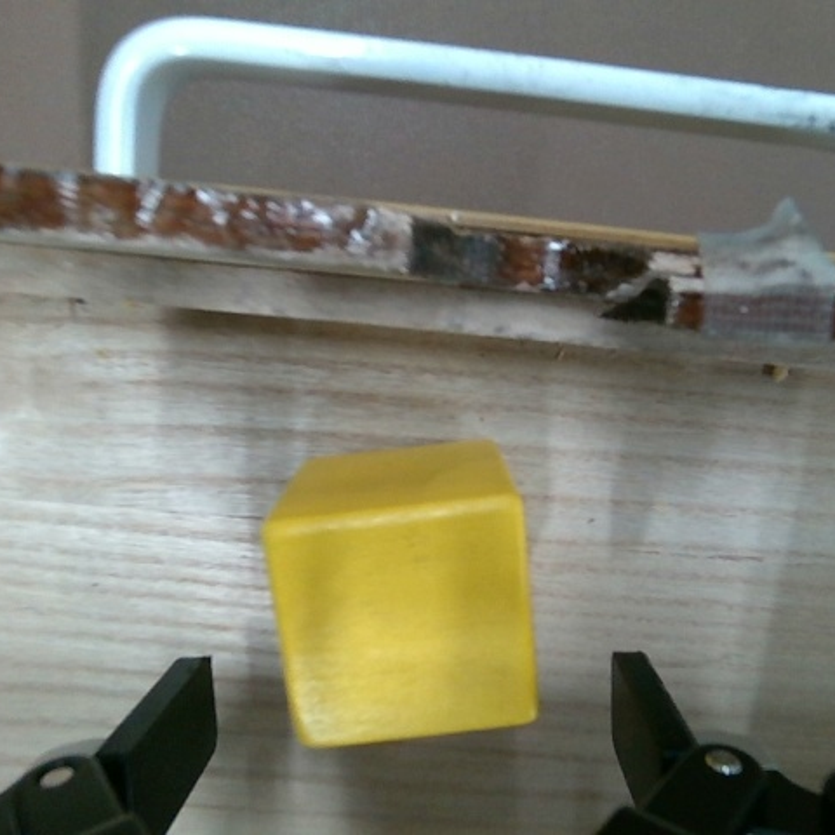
Straight-line range from the fingertips to the block near x=402, y=590: 5.0 centimeters.
The handle near x=507, y=79 appears at a camera distance of 12.3 centimeters.
You point straight at the handle near x=507, y=79 after moving 1.9 centimeters right and 12.6 centimeters up.
